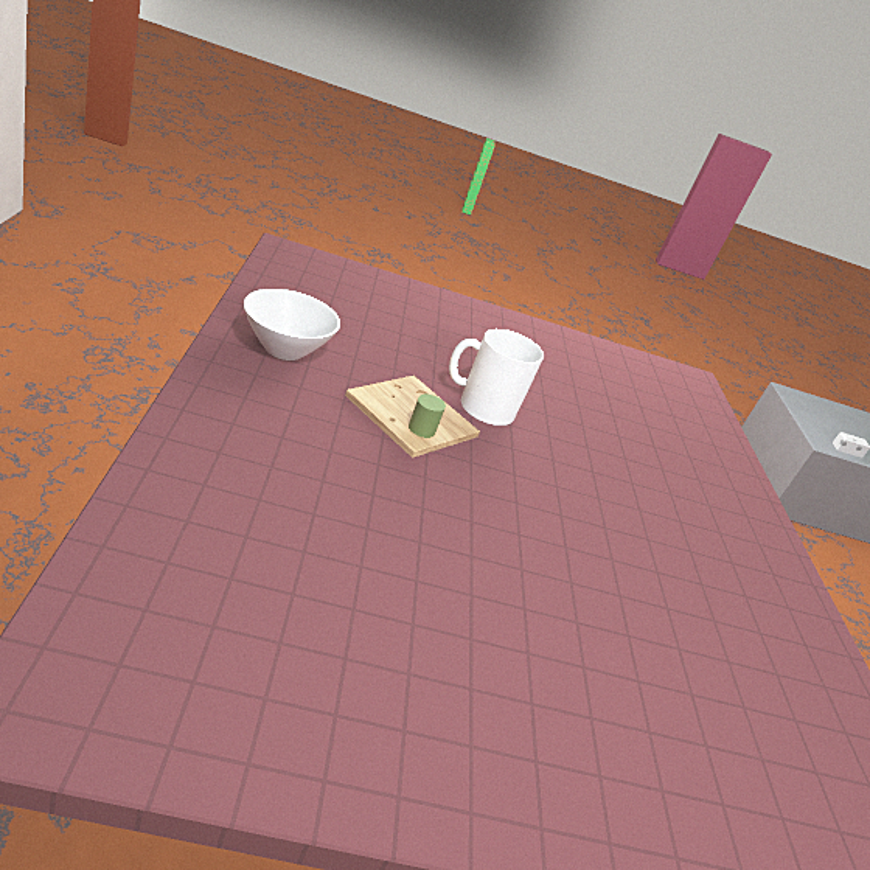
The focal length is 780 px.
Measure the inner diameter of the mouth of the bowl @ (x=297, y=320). Approximately 0.111 m.
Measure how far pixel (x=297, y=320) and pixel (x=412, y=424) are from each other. Approximately 0.224 m.
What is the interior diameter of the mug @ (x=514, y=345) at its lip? Approximately 0.075 m.
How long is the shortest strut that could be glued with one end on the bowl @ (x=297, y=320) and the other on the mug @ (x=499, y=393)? Approximately 0.144 m.
